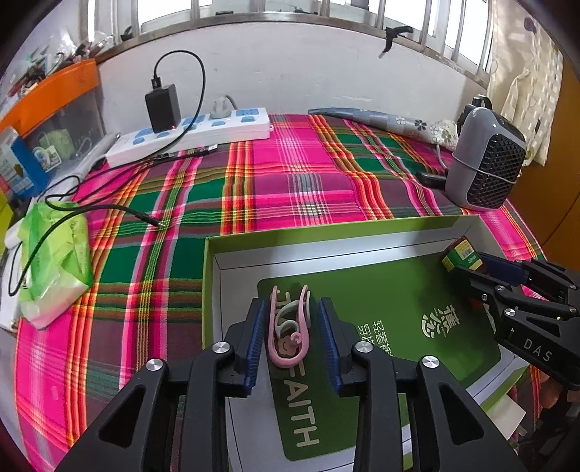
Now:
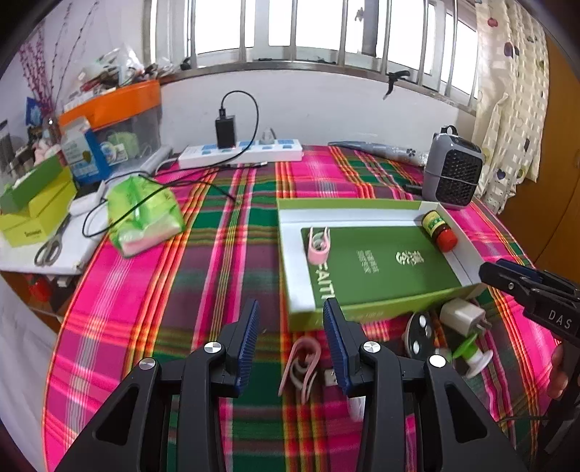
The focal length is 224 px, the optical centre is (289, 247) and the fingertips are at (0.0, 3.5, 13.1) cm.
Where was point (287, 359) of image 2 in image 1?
out of view
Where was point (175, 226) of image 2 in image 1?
[76, 286]
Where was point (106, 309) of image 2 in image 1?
[39, 401]
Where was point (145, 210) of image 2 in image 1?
[37, 267]
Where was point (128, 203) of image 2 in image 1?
[29, 250]
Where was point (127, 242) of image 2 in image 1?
[30, 319]
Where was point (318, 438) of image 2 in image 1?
out of view
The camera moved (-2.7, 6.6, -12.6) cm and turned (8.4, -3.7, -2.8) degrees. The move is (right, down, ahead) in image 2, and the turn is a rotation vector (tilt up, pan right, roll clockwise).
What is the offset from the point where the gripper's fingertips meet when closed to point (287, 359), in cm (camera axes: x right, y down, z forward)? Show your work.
Same point in image 1: out of view, so can't triangulate
Depth ≈ 16.0 cm
Right of the camera ≈ -0.2 cm
Down from the camera ≈ 8.8 cm
Offset = (right, down, depth) − fingertips = (-0.2, 8.8, 16.0) − (0.0, 3.5, 13.1) = (-0.2, 5.3, 2.9) cm
Between the fingers? no
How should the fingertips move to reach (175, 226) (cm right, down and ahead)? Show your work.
Same point in image 1: (76, 286)
Lens distortion: too large to triangulate
Depth ≈ 24.8 cm
Right of the camera ≈ -14.0 cm
Down from the camera ≈ -2.5 cm
Offset = (right, down, depth) − fingertips = (-14.0, -2.5, 24.8) − (0.0, 3.5, 13.1) = (-14.0, -6.0, 11.7) cm
Between the fingers? no
